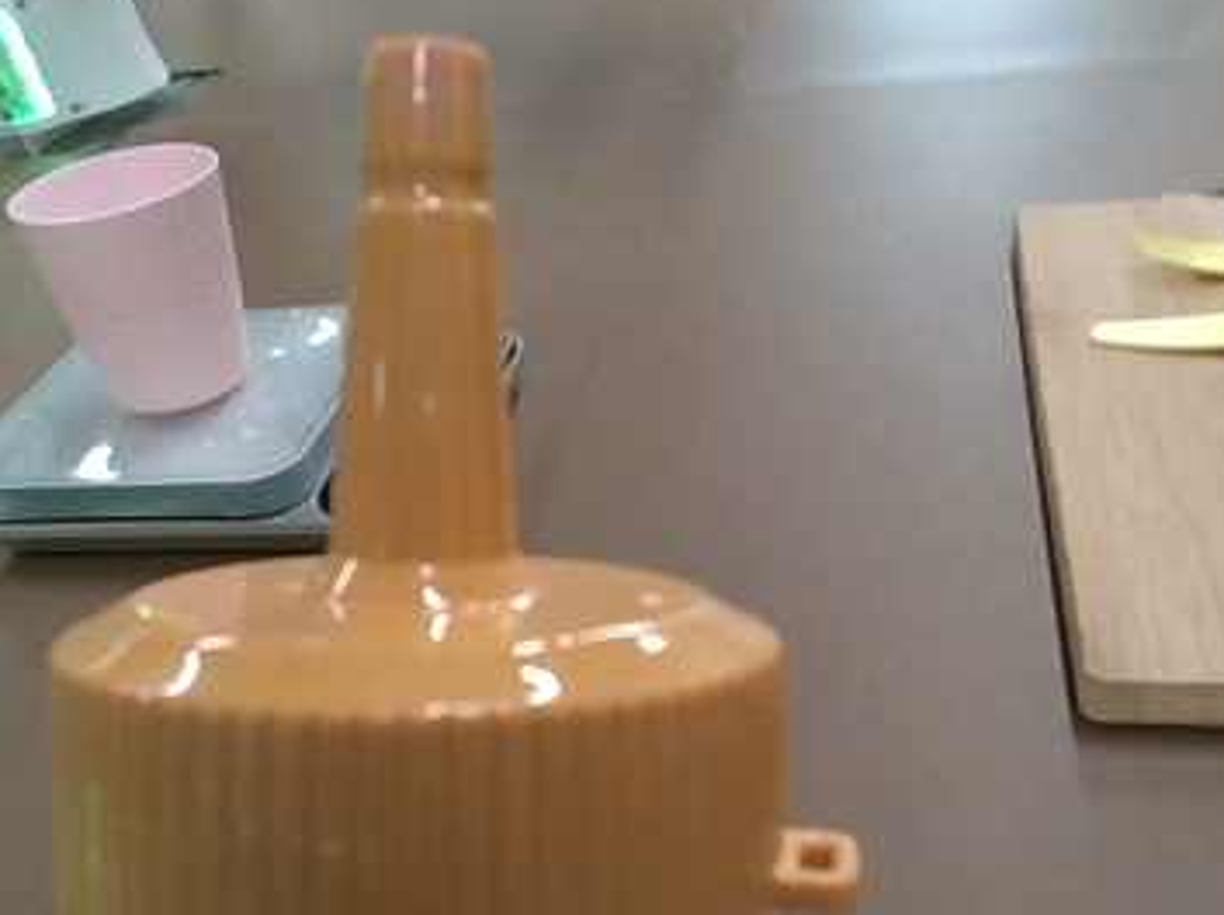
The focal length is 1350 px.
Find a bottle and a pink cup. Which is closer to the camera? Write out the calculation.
Bottle: pixel (431, 861), depth ≈ 7.4 cm
Pink cup: pixel (130, 240), depth ≈ 46.1 cm
Compare the depths: 7.4 < 46.1
Closer: bottle
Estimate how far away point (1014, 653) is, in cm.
39.2
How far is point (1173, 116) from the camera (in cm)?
71.8
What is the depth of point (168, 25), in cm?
130.3
